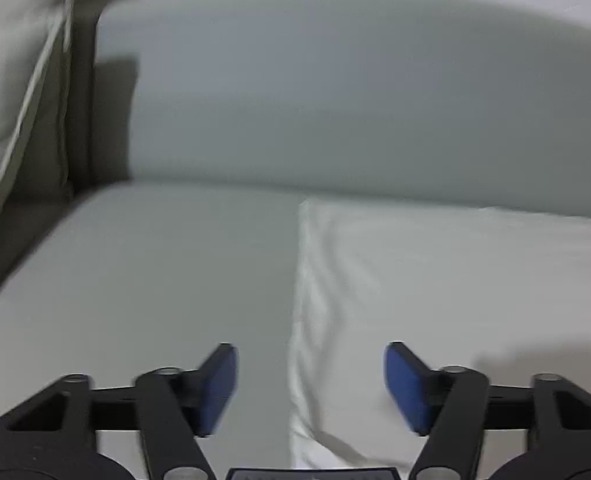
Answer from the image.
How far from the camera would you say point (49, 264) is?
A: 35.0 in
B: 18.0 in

B

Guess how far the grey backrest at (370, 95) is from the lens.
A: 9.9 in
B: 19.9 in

B

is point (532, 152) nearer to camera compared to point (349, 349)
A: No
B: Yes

A

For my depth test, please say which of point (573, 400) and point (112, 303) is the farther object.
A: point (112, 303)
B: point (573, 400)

A

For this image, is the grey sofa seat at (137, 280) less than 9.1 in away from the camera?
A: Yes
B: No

B

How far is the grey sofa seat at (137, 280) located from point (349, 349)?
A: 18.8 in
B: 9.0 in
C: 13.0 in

B

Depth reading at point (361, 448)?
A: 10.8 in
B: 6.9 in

A

